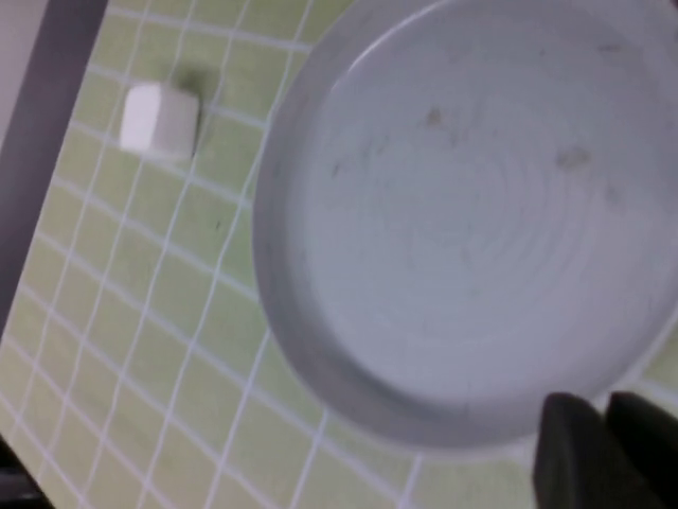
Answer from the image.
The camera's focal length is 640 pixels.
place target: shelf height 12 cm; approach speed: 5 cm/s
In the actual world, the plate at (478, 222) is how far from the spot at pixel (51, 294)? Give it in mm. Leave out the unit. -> 302
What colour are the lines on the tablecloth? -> The lines are white.
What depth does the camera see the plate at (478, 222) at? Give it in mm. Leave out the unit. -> 250
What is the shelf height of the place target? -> The shelf height is 12 cm.
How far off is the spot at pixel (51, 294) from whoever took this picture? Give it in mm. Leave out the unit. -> 426
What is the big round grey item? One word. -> Plate
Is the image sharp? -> No, the image is rather soft and blurry.
